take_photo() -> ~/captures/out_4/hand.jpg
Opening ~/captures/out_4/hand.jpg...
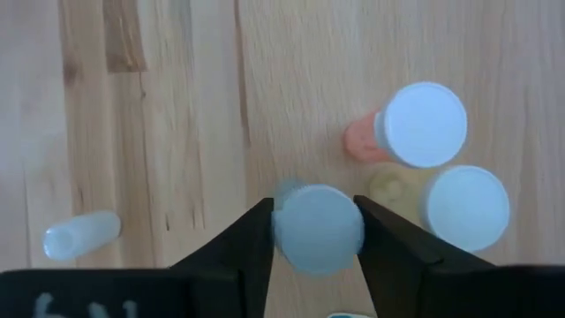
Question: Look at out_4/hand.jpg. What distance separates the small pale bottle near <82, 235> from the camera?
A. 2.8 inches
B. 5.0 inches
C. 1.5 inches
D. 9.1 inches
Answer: D

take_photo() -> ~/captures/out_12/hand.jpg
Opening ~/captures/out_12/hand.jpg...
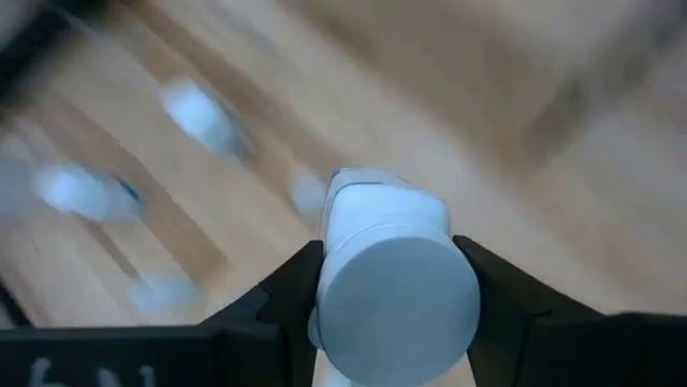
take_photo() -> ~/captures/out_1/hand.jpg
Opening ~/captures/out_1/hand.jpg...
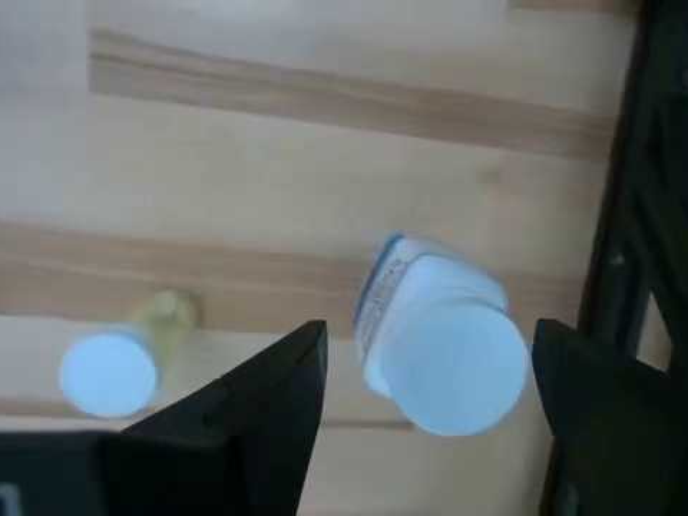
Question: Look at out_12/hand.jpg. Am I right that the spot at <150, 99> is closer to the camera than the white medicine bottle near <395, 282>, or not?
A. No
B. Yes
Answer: A

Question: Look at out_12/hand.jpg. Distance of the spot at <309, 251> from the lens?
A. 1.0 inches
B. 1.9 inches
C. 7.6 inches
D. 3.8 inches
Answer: D

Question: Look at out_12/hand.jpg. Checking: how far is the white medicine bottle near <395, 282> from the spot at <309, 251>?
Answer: 1.0 inches.

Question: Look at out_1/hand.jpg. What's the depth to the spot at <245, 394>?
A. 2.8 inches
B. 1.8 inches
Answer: A

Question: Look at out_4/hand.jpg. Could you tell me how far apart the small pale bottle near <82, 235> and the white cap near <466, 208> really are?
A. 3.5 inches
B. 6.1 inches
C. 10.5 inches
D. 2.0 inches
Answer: C

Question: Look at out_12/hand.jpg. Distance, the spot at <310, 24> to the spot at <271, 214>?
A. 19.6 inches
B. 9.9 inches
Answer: B

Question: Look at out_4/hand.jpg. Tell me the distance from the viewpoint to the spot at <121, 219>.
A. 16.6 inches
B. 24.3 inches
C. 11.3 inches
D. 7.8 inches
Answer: C

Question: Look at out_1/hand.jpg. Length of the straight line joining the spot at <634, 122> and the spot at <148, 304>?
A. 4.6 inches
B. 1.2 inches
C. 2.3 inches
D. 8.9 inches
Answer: D

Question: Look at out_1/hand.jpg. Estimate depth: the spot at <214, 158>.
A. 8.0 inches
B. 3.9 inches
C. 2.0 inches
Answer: A

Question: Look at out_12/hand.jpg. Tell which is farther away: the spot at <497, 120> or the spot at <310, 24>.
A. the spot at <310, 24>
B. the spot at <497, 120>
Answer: A

